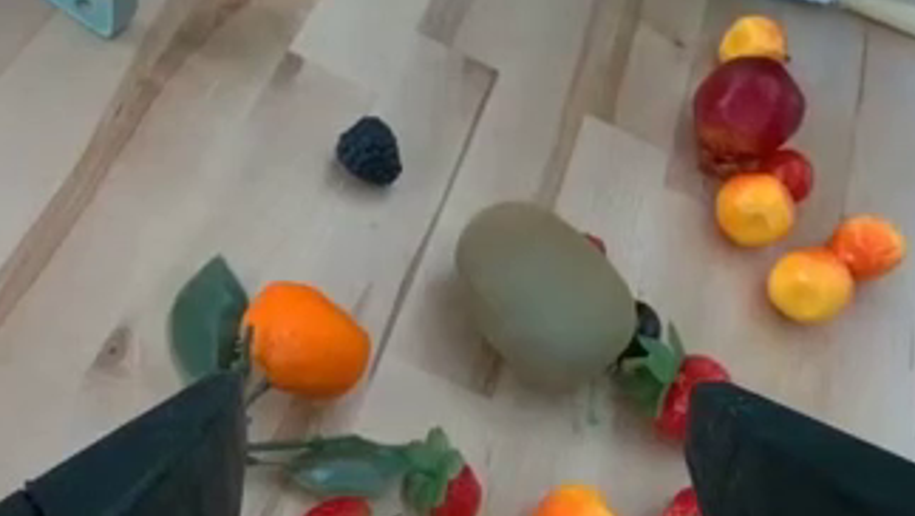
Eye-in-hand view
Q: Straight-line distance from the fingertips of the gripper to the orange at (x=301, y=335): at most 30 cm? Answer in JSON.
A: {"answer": true}
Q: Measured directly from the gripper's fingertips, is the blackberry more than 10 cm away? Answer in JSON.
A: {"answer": true}
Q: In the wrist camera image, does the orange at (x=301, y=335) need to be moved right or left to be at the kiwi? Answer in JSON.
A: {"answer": "right"}
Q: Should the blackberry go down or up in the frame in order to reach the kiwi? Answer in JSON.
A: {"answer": "down"}
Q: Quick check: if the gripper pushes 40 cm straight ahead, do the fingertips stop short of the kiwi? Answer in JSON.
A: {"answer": false}
